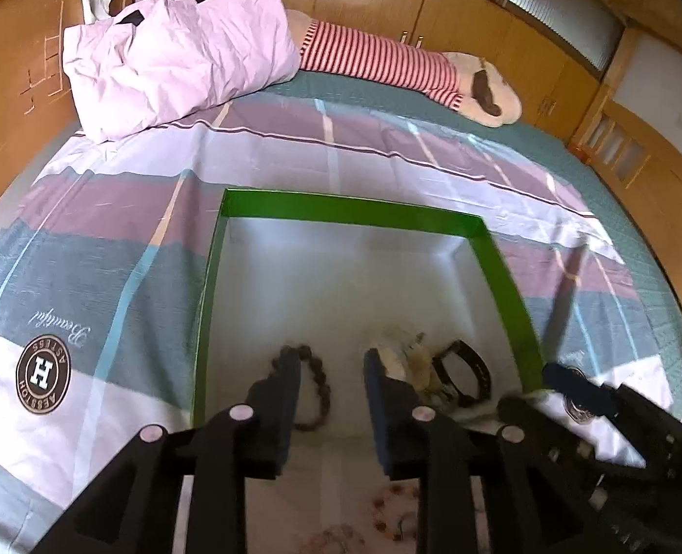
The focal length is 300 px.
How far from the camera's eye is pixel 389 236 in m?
0.321

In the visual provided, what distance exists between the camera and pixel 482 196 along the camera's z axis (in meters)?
0.491

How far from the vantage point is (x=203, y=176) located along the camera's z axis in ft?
1.174

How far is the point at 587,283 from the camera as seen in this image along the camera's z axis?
430 mm

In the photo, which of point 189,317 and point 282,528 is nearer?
point 282,528

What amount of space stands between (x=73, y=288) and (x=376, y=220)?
1.087 ft

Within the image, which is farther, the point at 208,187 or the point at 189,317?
the point at 208,187

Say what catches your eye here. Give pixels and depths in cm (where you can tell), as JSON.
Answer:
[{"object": "green-rimmed box", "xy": [355, 210], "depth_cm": 28.7}, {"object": "black bangle", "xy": [479, 364]}, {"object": "dark bead bracelet", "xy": [319, 379]}, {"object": "round brown logo", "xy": [44, 370]}, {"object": "striped plush toy", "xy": [379, 64], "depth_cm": 75.1}, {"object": "pink pillow", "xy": [174, 59], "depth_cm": 36.9}]

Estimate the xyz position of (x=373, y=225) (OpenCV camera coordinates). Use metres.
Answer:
(0.033, -0.053, 0.305)

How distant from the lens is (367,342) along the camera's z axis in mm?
270

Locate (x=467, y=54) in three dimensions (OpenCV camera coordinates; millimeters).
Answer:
(464, -802, 795)

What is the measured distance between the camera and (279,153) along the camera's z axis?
42.4 centimetres

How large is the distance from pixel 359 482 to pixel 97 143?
604 millimetres

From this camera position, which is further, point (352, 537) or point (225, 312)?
point (225, 312)

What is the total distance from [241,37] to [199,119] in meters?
0.235

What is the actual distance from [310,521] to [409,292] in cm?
24.1

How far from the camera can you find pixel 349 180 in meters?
0.418

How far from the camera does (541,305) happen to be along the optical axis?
36.0cm
